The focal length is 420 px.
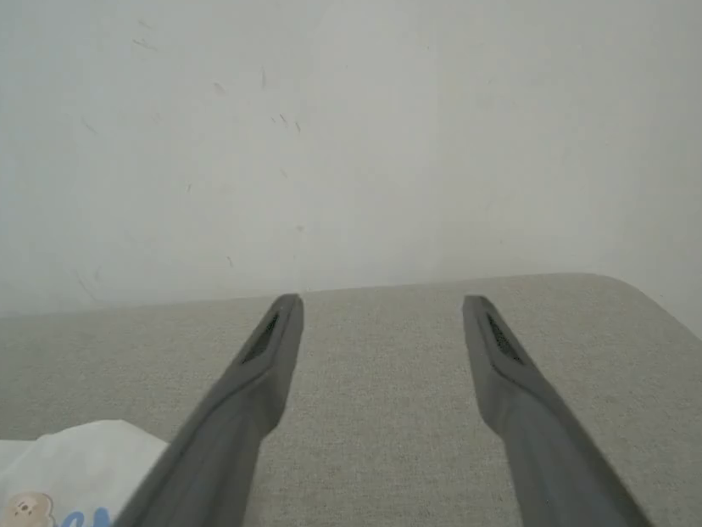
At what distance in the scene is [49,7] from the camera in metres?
0.541

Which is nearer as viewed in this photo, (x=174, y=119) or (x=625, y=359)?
(x=625, y=359)

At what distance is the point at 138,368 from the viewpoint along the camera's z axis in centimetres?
42.7

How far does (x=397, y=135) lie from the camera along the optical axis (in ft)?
1.948

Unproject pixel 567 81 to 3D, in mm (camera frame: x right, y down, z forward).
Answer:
(299, -251, 544)

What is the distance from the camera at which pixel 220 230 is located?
0.686 meters

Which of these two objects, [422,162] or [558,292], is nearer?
[558,292]

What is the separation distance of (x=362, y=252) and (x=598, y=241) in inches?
15.48

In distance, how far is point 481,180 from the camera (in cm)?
61.9

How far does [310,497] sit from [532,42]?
0.574 meters

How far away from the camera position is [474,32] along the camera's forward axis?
52.2 cm

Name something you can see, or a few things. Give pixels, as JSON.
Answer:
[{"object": "garment", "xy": [32, 494]}]

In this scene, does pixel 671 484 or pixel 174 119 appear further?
pixel 174 119

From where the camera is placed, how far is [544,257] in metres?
0.677

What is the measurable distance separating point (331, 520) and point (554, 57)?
0.587 metres

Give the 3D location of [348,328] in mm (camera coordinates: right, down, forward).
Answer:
(-2, 71, 455)

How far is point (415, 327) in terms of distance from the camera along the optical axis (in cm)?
44.2

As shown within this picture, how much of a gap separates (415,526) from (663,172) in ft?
2.093
